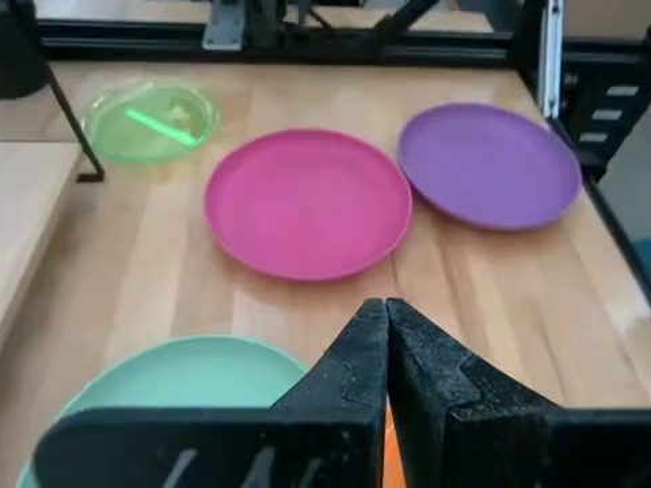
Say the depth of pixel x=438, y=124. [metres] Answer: 0.511 m
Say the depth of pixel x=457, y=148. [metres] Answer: 0.502 m
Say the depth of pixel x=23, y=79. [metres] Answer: 0.520 m
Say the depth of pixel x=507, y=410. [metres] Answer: 0.055 m
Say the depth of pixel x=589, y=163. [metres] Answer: 0.498 m
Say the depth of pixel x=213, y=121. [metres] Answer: 0.515 m
